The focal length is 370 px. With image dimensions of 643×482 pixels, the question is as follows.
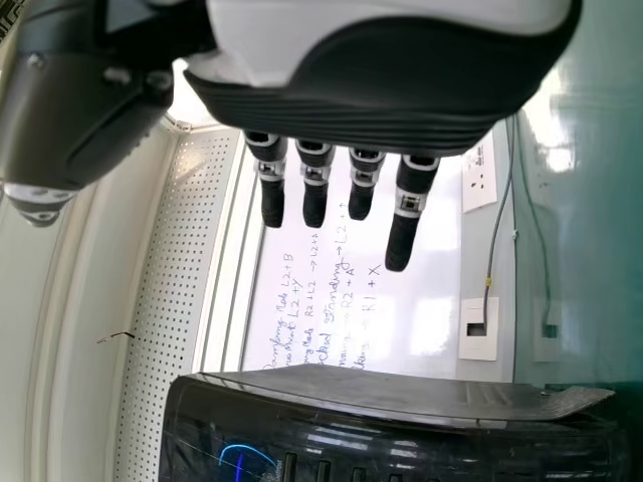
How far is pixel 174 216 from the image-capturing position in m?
0.99

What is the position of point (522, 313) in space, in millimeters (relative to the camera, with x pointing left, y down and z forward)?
(-316, 143, 631)

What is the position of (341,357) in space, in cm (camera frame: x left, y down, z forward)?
(1.7, 25.8, 75.8)

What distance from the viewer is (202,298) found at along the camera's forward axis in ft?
2.88

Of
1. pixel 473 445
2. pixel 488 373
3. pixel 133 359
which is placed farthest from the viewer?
pixel 133 359

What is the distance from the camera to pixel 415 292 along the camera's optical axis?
29.39 inches

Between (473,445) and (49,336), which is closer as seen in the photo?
(473,445)

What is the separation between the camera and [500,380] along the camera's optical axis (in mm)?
597

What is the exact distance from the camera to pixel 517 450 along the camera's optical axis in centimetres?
14.6

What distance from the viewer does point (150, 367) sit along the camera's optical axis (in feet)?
2.83

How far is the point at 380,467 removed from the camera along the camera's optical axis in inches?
6.22

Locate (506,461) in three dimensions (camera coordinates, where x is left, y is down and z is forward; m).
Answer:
(-0.073, 0.105, 0.146)

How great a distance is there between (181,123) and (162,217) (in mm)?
306

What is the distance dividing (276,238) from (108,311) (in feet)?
1.61

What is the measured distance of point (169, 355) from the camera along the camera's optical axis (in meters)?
0.86

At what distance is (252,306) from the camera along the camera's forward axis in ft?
2.73

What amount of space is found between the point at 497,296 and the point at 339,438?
0.55m

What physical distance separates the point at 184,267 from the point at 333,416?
34.04 inches

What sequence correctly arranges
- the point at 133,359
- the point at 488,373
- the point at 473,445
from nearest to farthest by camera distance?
1. the point at 473,445
2. the point at 488,373
3. the point at 133,359

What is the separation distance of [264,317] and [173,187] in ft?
1.69

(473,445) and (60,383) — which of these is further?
(60,383)

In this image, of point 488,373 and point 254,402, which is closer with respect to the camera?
point 254,402

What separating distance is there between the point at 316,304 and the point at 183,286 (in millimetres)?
374
